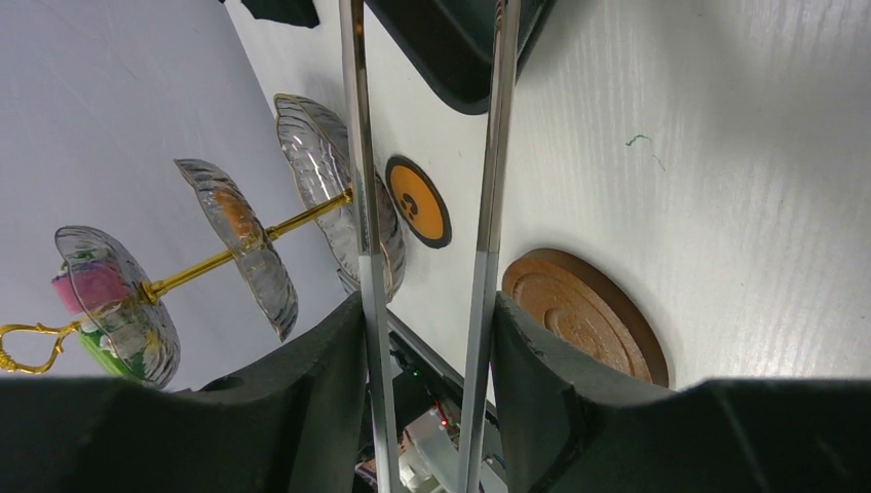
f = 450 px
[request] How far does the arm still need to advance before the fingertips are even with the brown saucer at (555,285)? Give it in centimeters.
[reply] The brown saucer at (555,285) is 5.2 centimeters ahead.
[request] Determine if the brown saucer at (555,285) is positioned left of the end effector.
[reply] nope
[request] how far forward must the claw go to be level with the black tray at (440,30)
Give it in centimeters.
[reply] Approx. 13.9 centimeters.
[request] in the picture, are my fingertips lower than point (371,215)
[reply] Yep.
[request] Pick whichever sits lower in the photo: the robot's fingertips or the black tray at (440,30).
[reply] In the photo, the robot's fingertips appear lower than the black tray at (440,30).
